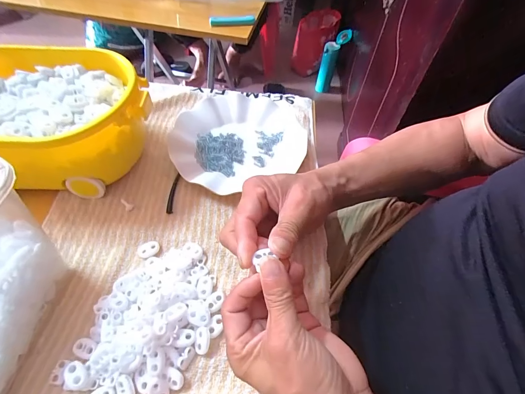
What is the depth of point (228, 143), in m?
0.401
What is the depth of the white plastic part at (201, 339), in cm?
26.3
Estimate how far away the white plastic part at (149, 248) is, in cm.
31.3
